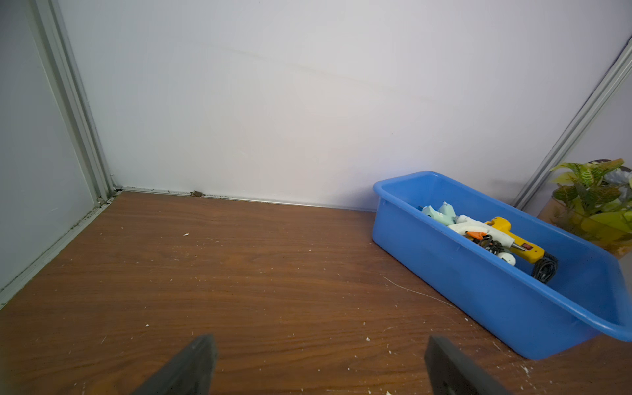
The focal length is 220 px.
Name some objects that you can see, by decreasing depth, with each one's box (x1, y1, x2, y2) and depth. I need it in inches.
light green cloth: [421, 202, 456, 226], 20.3 in
white plastic tool: [448, 215, 515, 249], 18.2 in
yellow glue gun: [485, 217, 545, 264], 16.7 in
blue plastic bin: [373, 171, 632, 360], 16.5 in
coiled black cable: [531, 253, 558, 284], 15.8 in

